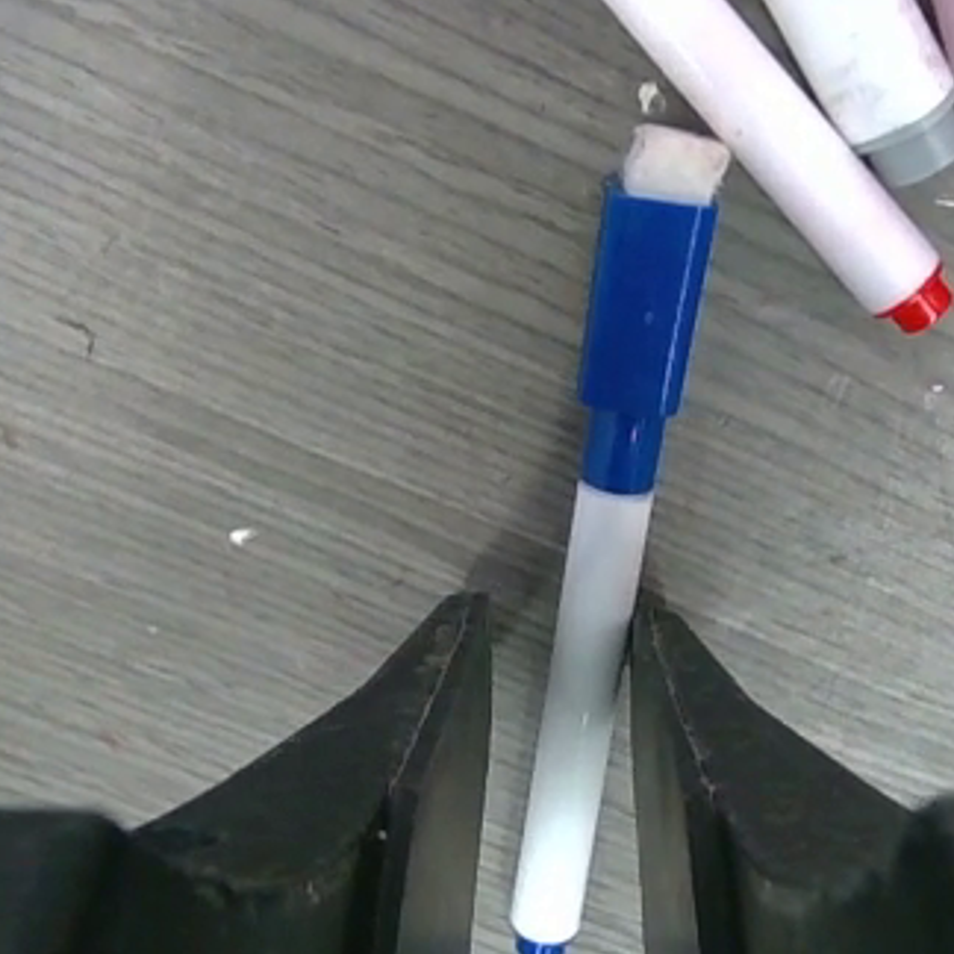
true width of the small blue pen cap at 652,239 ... 1.1 centimeters
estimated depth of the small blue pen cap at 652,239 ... 12.0 centimeters
